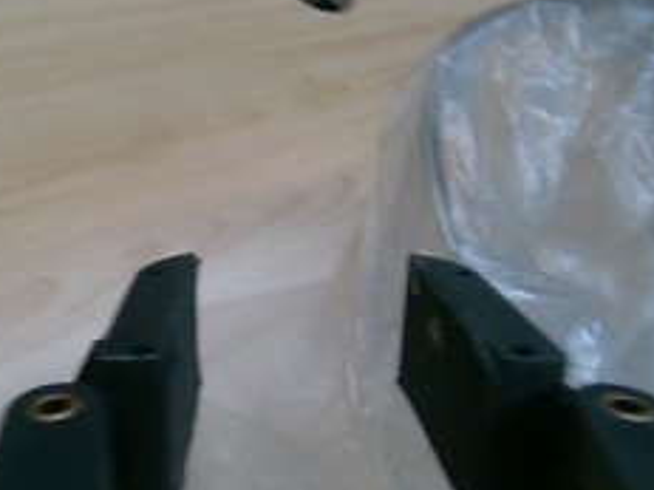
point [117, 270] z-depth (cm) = 26
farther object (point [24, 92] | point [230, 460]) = point [24, 92]
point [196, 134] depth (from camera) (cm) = 32
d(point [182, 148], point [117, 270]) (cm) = 8
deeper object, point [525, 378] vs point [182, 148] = point [182, 148]
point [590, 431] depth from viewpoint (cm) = 7
